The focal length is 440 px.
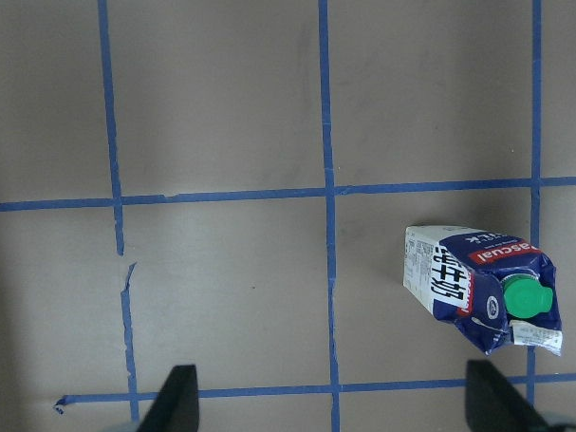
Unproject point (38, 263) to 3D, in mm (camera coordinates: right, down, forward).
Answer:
(-293, 56, 523)

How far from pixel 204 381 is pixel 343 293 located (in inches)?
7.84

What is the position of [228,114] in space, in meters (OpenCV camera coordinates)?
(-0.067, -0.115, 0.496)

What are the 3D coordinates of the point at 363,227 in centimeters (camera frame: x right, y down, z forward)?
(8.9, 1.3, 51.0)

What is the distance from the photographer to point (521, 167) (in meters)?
0.497

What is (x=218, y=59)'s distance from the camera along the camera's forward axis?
489 mm

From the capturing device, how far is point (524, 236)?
19.97 inches

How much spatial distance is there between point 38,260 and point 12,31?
260 millimetres

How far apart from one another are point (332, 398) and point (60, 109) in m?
0.464

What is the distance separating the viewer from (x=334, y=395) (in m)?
0.536

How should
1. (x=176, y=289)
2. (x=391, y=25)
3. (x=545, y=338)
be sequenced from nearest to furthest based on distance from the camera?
(x=545, y=338) → (x=391, y=25) → (x=176, y=289)

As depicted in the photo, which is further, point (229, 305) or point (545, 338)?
point (229, 305)

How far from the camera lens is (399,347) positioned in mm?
527

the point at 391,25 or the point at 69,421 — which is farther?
the point at 69,421

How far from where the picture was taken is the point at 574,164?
0.495 metres

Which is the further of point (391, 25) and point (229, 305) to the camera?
point (229, 305)

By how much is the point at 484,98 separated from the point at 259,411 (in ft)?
1.494

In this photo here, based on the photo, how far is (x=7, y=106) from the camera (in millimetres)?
500

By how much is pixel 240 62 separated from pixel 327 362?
365 mm

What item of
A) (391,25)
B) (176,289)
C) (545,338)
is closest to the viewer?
(545,338)

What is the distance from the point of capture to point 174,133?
0.500m

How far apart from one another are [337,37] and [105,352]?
1.500 feet

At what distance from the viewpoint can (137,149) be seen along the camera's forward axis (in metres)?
0.503
